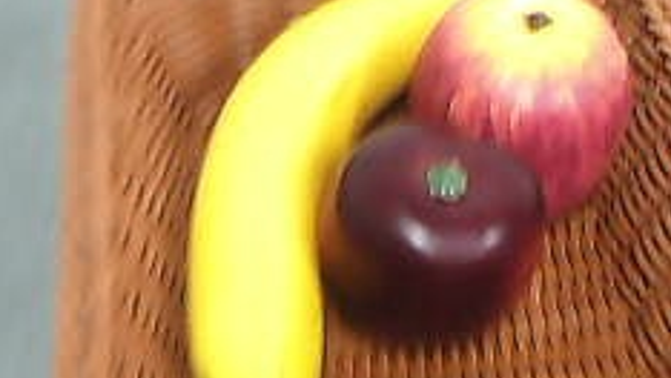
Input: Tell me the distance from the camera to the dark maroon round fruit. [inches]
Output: 13.6 in
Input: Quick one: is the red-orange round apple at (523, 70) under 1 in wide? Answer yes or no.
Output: no
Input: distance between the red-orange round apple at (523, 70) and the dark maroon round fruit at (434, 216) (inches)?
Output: 2.4 in
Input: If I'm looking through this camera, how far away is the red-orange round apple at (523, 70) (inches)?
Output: 15.0 in
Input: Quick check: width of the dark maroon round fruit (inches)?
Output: 2.4 in
